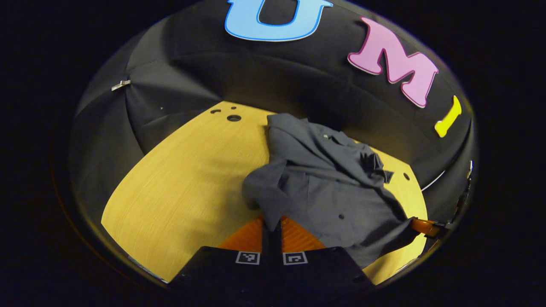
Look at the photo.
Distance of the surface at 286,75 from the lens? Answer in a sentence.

The depth is 14.3 inches.

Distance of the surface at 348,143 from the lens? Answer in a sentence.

The depth is 17.2 inches.

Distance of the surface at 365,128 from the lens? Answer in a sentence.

The depth is 17.7 inches.

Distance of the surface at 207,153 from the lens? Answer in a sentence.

The depth is 12.8 inches.

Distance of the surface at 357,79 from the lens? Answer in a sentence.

The depth is 11.3 inches.

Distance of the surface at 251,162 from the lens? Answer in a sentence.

The depth is 12.9 inches.

